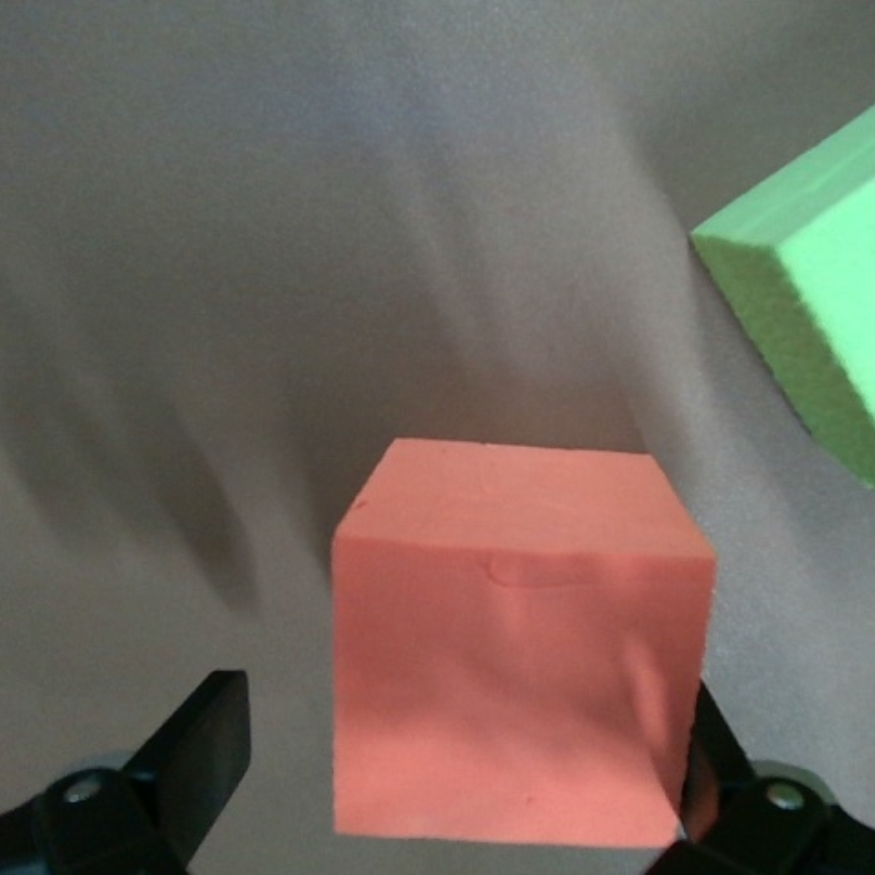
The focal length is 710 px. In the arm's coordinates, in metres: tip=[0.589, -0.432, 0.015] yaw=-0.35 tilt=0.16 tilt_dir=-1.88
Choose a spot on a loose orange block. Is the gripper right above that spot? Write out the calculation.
Loose orange block: pixel (516, 638)
Where the gripper would land: (459, 712)
Offset right in the image: about 0.014 m
Offset up in the image: about 0.041 m
Image right, in the arm's axes = (cos(yaw), sin(yaw)) = (cos(-0.35), sin(-0.35)) = (0.939, -0.343)
Image up, in the arm's axes = (-sin(yaw), cos(yaw)) = (0.343, 0.939)
Move = offset right * image right + offset up * image up = 0.014 * (0.939, -0.343) + 0.041 * (0.343, 0.939) = (0.027, 0.034) m
Goal = tip + move = (0.589, -0.432) + (0.027, 0.034) = (0.616, -0.398) m
Distance to move = sqrt(0.027^2 + 0.034^2) = 0.043 m
Lined up (within 0.02 m)? 0.043 >= 0.02, so no
